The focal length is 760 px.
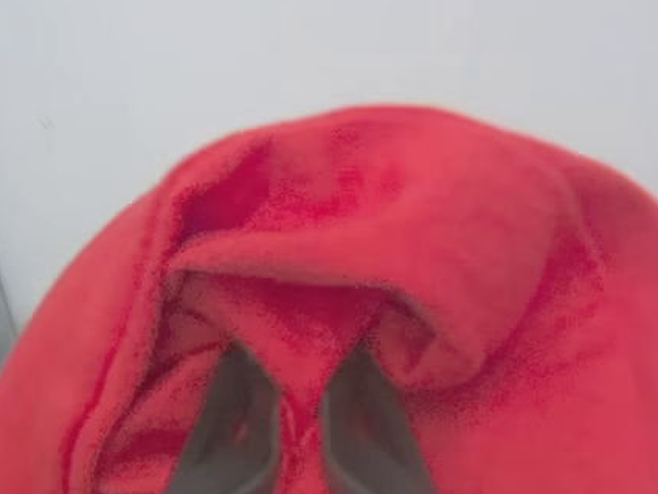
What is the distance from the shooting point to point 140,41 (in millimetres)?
573

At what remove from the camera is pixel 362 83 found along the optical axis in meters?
0.523

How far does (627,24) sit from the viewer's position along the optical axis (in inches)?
17.50

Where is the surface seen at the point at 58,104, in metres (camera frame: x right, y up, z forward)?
(-0.222, 0.117, 0.632)

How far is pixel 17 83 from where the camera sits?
0.637 meters

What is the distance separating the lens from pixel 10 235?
0.720 meters

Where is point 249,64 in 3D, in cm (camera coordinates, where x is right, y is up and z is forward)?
(-5.7, 12.9, 54.9)

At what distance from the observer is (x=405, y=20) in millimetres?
492

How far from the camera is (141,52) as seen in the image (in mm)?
577

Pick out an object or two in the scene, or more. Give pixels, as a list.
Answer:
- red garment [517,410]

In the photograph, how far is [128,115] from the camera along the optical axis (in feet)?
2.007
